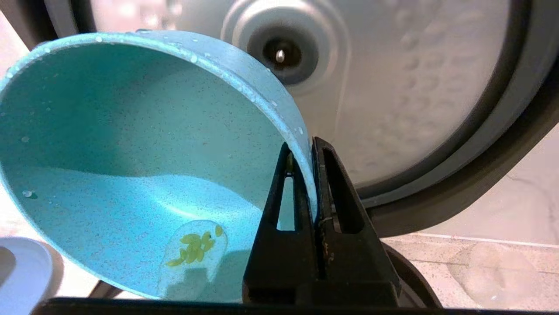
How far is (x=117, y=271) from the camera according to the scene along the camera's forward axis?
14.5 cm

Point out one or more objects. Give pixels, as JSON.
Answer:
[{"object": "bowl", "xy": [131, 153]}, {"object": "dimpled silver underside", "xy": [415, 88]}]

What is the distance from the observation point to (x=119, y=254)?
0.150 meters

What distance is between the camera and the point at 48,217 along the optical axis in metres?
0.132
